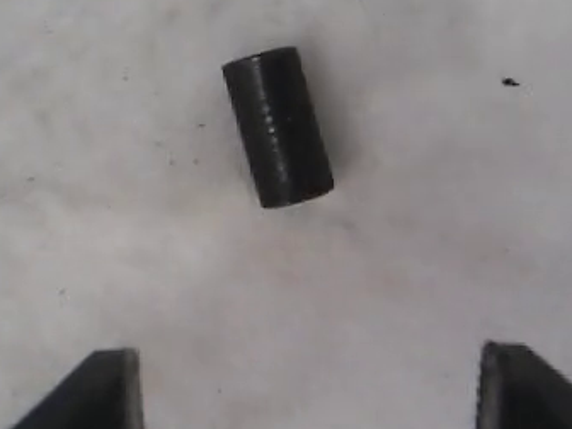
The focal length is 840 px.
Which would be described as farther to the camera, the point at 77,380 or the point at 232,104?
the point at 232,104

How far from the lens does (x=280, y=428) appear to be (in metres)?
0.208

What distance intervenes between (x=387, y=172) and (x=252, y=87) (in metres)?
0.043

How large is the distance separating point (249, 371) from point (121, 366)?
100mm

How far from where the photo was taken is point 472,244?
0.695 feet

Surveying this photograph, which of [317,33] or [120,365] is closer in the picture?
[120,365]

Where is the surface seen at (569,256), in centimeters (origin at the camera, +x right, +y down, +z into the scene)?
(7.3, 1.1, 21.6)

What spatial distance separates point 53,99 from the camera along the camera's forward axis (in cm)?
18.9

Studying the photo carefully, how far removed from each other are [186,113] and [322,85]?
33 mm

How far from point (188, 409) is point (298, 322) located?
0.033m

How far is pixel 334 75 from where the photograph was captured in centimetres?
20.0

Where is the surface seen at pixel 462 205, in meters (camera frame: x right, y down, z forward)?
(0.044, -0.002, 0.210)

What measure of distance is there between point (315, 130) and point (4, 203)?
71 mm

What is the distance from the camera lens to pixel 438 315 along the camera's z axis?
0.697 feet

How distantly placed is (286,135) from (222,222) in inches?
1.11

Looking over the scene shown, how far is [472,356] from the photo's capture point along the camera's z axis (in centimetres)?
21.5

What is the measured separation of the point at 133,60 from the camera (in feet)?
0.626

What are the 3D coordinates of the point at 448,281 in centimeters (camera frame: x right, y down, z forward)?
(4.1, 1.7, 21.2)

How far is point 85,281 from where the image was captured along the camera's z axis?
0.639ft

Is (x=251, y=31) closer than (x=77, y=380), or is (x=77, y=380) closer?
(x=77, y=380)

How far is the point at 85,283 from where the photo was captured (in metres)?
0.195
